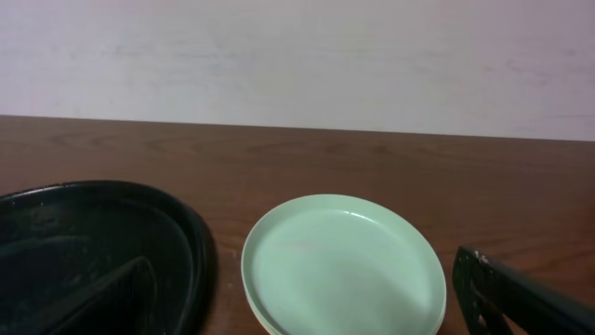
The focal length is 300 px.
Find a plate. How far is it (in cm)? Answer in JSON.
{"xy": [344, 274], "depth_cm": 29.4}
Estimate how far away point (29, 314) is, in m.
0.26
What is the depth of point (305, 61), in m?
0.55
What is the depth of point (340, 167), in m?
0.48
